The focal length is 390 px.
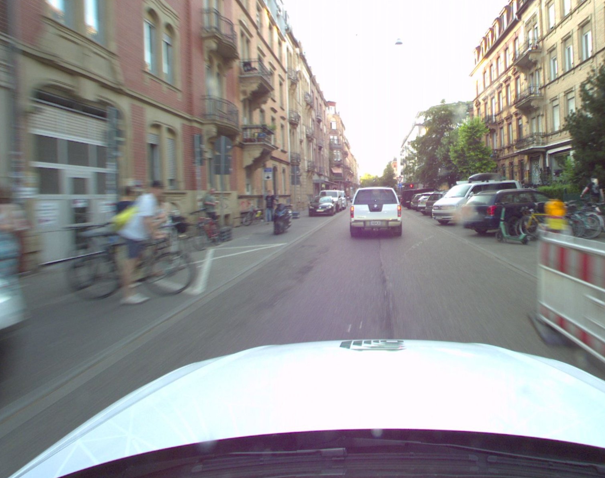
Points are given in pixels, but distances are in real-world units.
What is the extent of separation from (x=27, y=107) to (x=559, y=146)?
92.1 feet

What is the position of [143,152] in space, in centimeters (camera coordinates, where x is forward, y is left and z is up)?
(1241, 467, 259)

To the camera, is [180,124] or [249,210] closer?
[180,124]

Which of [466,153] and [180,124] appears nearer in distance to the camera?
[180,124]

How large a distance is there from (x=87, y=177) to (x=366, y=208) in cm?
776

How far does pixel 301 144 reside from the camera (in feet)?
126

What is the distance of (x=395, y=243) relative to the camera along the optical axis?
38.1ft

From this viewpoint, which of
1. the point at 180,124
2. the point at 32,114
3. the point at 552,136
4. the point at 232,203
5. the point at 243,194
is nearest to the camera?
the point at 32,114

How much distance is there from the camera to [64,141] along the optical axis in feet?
32.3

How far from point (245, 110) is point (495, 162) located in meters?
27.3

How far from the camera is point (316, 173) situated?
4754cm

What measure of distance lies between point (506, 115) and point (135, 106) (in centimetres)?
3340

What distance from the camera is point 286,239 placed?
1383 centimetres

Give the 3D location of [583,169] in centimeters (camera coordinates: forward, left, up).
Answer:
(1533, -1242, 297)

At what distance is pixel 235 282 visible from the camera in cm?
723

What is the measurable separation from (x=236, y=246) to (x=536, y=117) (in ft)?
87.9

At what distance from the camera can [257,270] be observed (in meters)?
8.29

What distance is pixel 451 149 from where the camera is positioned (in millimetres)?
35206

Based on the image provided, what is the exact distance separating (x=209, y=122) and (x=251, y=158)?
509cm

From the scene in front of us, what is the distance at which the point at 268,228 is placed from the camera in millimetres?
18699

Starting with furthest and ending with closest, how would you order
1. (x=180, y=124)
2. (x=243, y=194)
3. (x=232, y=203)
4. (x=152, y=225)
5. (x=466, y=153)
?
(x=466, y=153), (x=243, y=194), (x=232, y=203), (x=180, y=124), (x=152, y=225)

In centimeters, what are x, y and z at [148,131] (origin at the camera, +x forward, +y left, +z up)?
(1282, 472, 335)

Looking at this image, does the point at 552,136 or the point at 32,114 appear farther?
the point at 552,136
